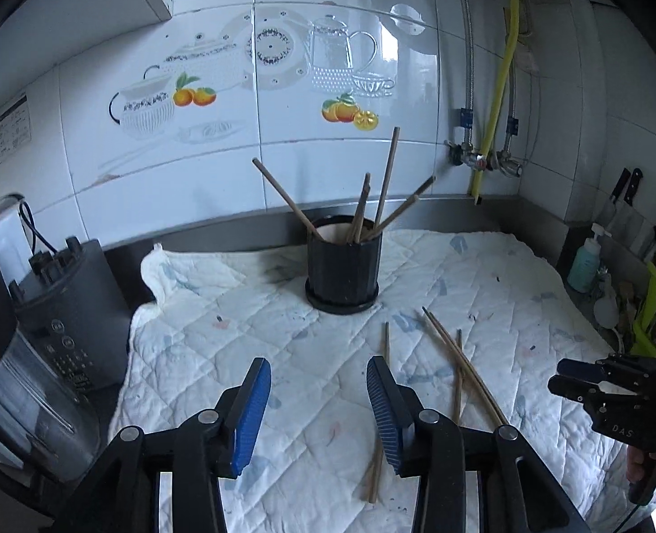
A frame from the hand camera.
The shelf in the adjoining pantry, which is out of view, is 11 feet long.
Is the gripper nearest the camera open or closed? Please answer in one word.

Open

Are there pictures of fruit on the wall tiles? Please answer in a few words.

Yes, there are.

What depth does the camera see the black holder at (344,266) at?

0.360 meters

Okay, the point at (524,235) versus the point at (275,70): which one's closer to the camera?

The point at (275,70)

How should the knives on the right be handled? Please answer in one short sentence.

They should be grasped by their handles, keeping clear of the blades.

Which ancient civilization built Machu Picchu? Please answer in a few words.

The Inca civilization

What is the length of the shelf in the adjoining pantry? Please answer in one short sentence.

The shelf in the adjoining pantry is 11 feet long.

